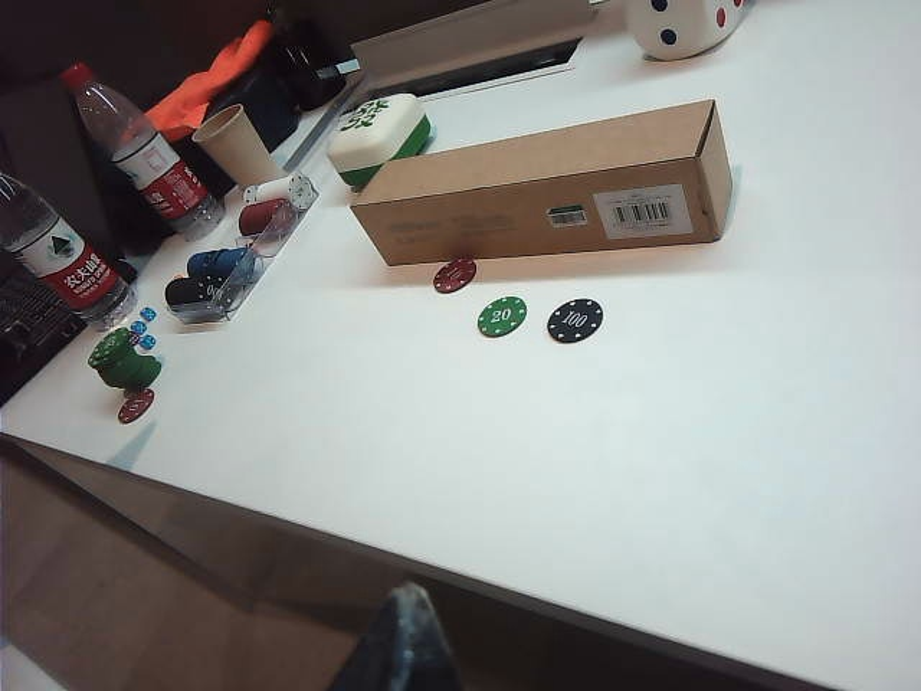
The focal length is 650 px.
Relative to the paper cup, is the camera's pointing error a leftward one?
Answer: No
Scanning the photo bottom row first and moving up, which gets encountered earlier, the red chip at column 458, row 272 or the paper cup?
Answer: The red chip
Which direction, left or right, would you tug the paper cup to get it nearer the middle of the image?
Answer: Right
